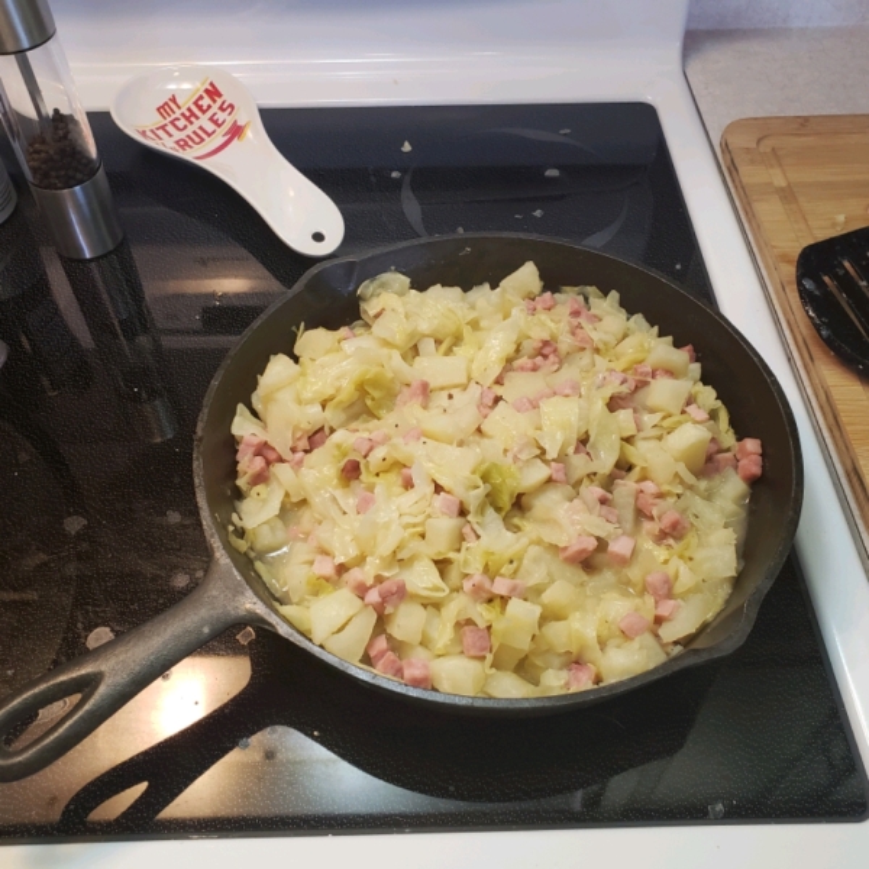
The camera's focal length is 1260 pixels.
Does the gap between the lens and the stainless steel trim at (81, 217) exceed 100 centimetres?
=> No
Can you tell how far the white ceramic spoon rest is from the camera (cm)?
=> 79.7 centimetres
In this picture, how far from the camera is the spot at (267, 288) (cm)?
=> 74.8 centimetres
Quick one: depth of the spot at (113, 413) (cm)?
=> 68.9 centimetres
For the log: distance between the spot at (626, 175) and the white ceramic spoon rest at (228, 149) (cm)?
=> 25.4 centimetres
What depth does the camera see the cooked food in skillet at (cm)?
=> 61.0 centimetres
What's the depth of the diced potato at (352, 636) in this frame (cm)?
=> 57.6 centimetres
